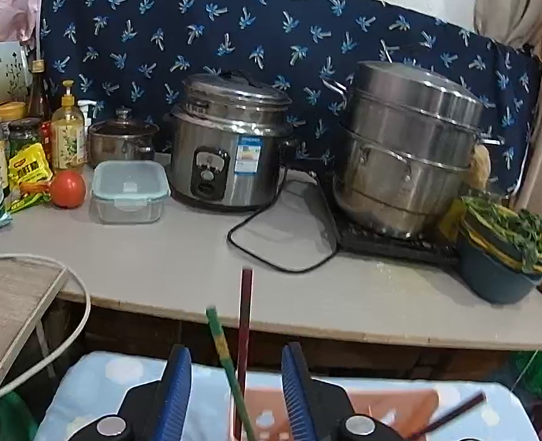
Under 17 in from the camera, the point at (360,273)? (Y/N) N.
For this photo, is the point at (419,295) or the point at (486,8) closer to the camera? point at (419,295)
Is the point at (381,86) nearer the camera than the point at (390,15) is? (Y/N) Y.
